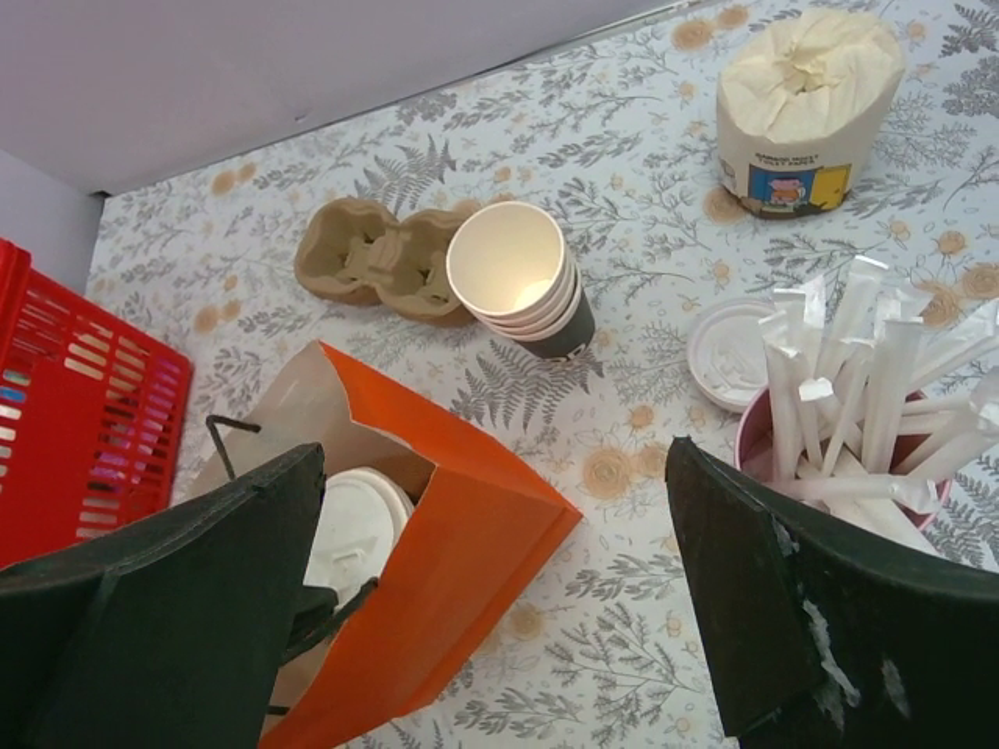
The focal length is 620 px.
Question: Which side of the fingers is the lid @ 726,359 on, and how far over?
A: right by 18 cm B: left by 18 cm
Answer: A

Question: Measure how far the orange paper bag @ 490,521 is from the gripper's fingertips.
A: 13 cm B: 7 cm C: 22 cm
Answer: C

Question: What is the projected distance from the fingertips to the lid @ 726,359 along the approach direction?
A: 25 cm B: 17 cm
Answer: A

